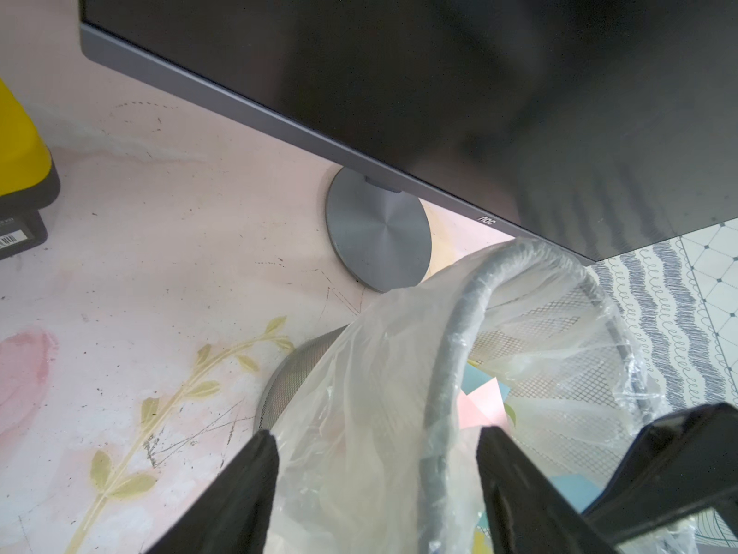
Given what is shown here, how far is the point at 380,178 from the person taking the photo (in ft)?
0.768

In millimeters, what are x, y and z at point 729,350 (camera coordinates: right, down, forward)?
(642, 122, 532)

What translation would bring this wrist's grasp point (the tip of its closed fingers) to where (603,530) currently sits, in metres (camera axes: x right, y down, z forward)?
(0.102, 0.058, 0.041)

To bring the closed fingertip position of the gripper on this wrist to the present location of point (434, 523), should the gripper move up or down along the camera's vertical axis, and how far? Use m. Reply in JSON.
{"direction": "down", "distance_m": 0.021}

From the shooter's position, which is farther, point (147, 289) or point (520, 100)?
point (147, 289)

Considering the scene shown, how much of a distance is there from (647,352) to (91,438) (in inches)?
34.49

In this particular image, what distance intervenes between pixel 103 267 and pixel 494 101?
1.089 ft

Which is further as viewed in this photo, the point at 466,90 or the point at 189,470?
the point at 189,470

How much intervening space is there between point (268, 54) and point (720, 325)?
31.69 inches

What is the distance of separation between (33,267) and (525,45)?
37.0 centimetres

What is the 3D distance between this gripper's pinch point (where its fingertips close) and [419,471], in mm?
17

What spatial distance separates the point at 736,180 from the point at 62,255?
612 millimetres

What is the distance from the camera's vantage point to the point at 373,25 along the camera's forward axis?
0.443 feet

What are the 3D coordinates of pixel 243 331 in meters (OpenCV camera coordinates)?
(-0.130, 0.053, 0.330)

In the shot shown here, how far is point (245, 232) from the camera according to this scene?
35.5 cm

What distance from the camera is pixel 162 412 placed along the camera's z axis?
27.8cm

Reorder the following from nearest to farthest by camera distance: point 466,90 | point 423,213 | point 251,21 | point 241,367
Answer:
point 251,21
point 466,90
point 241,367
point 423,213

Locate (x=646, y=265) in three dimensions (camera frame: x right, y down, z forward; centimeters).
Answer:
(56.7, -2.3, 61.2)

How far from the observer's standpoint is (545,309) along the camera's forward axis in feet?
0.735

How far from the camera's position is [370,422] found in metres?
0.130

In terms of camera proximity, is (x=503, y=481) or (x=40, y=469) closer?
(x=503, y=481)

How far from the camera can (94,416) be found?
0.254 meters

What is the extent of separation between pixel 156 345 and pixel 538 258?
0.316 m

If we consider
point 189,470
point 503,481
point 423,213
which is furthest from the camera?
point 423,213

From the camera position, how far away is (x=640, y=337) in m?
0.633

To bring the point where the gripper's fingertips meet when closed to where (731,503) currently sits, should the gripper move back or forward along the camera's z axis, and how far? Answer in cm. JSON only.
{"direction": "forward", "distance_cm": 2.9}

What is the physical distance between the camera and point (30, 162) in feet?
0.498
